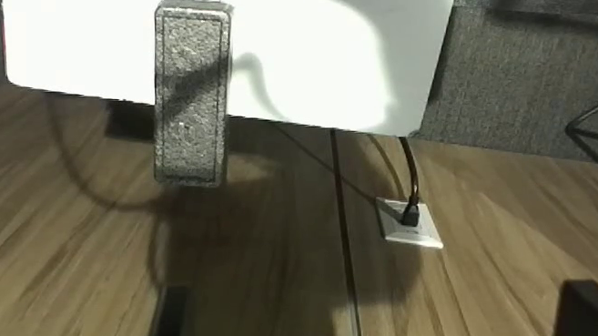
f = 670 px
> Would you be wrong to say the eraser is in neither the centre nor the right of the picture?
no
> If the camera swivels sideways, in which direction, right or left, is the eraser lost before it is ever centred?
right
